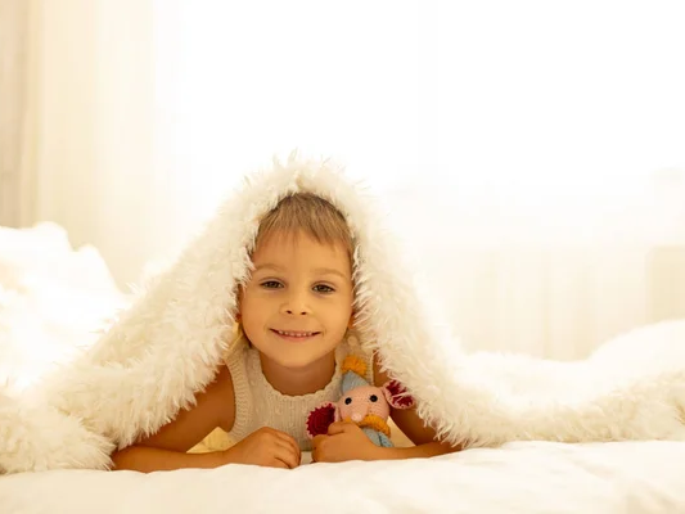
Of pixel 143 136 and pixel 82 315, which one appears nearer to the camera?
pixel 82 315

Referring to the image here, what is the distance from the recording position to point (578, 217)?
1.97 metres

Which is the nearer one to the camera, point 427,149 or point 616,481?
point 616,481

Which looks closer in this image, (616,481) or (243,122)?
(616,481)

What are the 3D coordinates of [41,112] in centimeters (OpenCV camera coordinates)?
(-96, -46, 240)

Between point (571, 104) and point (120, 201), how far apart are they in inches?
53.9

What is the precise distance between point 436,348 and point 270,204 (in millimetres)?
292

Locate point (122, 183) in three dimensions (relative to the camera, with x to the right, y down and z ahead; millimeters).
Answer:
(-691, -232, 2370)

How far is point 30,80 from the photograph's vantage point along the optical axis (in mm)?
2408

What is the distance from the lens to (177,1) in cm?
227

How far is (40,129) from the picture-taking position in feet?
7.92

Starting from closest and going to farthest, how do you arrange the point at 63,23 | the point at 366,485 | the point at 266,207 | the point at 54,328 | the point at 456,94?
the point at 366,485 < the point at 266,207 < the point at 54,328 < the point at 456,94 < the point at 63,23

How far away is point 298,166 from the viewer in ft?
3.38

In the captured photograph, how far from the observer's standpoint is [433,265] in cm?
207

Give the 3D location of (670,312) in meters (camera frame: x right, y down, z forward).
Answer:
(0.84, 0.14, 1.95)

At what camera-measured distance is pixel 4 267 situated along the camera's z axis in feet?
5.10

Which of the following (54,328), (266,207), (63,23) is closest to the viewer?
(266,207)

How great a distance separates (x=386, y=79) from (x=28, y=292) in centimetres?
109

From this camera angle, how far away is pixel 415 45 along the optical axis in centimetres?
204

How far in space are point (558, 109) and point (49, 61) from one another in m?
1.56

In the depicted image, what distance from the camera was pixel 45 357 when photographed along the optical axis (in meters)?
1.31

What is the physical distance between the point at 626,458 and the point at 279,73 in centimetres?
161

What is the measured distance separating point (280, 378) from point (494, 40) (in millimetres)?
1234
